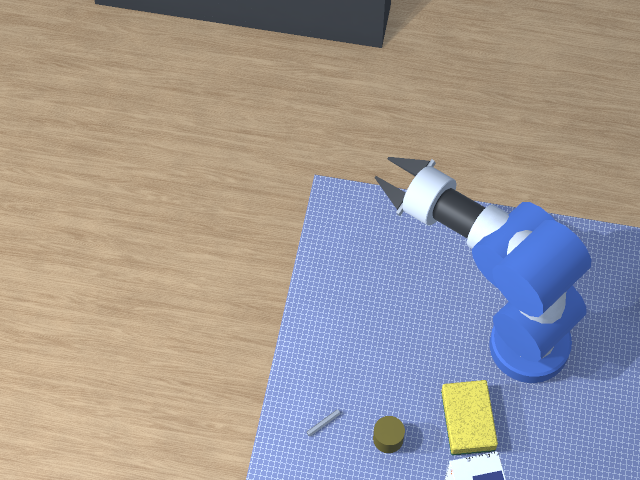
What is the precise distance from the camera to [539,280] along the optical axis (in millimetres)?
1885

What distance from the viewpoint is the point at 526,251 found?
190.8 cm

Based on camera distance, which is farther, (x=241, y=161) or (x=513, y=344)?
(x=241, y=161)

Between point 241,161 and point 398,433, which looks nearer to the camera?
point 398,433

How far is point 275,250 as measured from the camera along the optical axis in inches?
121.45

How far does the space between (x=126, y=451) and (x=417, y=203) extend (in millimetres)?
1096

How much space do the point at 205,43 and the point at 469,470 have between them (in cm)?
178.7

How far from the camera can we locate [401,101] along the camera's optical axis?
3.277m

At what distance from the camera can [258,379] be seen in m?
2.935

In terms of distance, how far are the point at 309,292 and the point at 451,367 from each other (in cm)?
26.4

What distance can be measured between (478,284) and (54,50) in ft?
5.145

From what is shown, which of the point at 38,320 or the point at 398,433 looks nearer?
the point at 398,433

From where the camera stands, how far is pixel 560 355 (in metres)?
2.113

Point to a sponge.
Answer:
(469, 417)

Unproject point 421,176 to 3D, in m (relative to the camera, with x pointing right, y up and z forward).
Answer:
(0.157, 0.098, 2.071)

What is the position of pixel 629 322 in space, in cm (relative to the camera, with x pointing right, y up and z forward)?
(50.3, -13.4, 217.8)

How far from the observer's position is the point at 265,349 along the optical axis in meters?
2.969

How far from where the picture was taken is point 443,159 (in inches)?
125.93
